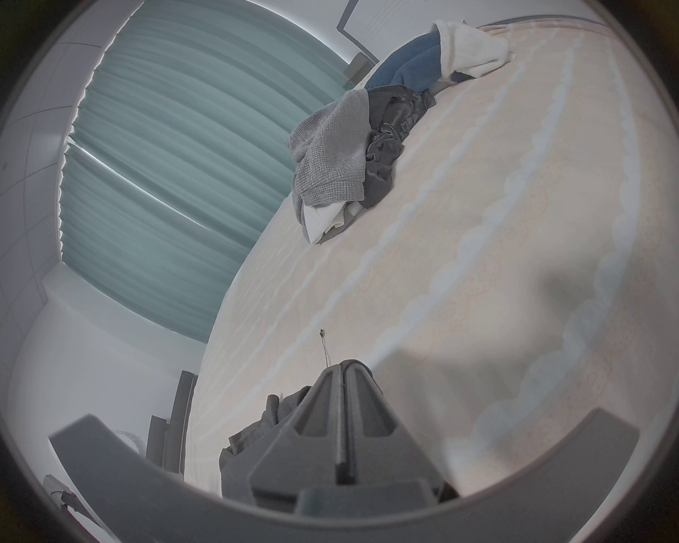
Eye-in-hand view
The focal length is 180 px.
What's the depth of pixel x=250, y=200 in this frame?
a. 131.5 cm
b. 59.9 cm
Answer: a
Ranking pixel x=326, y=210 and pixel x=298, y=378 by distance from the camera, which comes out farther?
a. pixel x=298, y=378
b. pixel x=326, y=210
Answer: b
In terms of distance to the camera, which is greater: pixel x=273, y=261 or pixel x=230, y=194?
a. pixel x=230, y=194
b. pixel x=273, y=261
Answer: a
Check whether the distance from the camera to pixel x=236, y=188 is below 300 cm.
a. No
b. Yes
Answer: b
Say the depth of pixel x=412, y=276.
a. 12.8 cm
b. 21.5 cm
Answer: a
